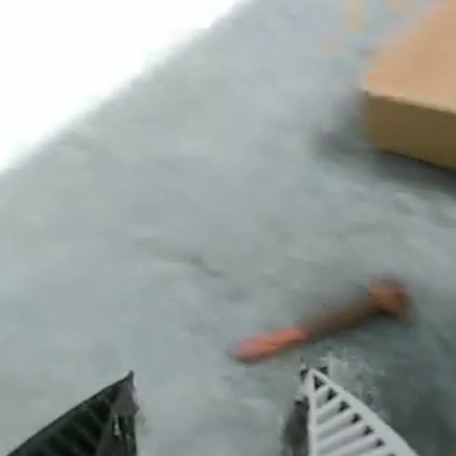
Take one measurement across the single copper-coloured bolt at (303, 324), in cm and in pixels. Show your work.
True span ≈ 7.5 cm
Edges: (235, 347), (406, 292)
Span in pixels = √((406 − 235)² + (347 − 292)²) = 180 px
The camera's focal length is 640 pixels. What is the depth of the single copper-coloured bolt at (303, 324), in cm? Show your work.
Depth = focal length × true span ÷ span in pixels = 640 × 7.5 ÷ 180 = 26.7 cm
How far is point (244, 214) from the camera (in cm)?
33.3
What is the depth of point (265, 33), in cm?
42.2
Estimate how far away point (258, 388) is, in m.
0.27
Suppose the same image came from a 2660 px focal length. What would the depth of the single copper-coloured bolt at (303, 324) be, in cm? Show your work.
Depth = focal length × true span ÷ span in pixels = 2660 × 7.5 ÷ 180 = 110.8 cm
